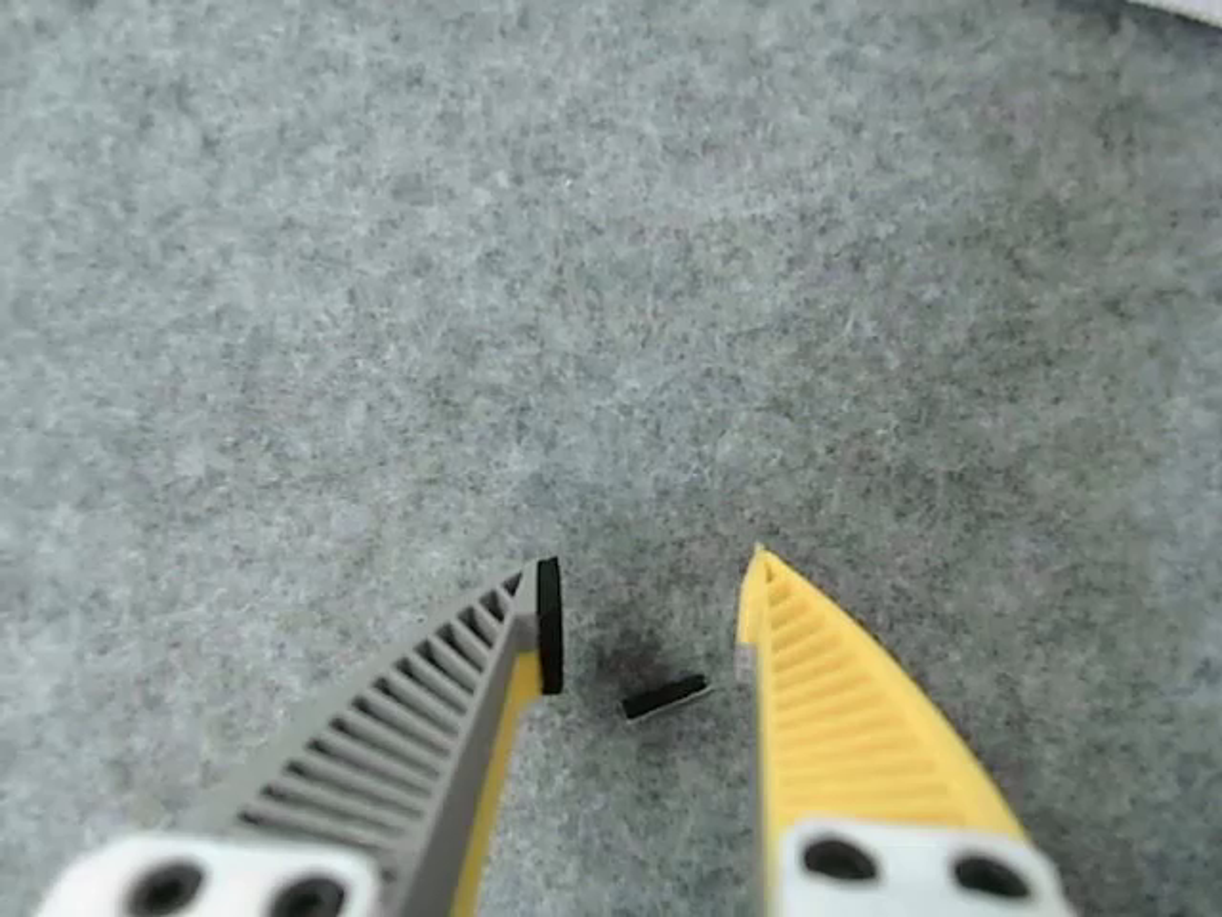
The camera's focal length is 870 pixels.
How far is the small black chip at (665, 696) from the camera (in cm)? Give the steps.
Actual size ~ 1.3 cm
Endpoints: (625, 711), (708, 682)
Size in the image = sqrt((708 - 625)**2 + (711 - 682)**2) = 88 px
Depth = focal length * actual size / size in the image = 870 * 1.3 / 88 = 12.9 cm
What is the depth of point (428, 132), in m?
0.144
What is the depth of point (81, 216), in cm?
14.6
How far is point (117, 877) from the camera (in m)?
0.069
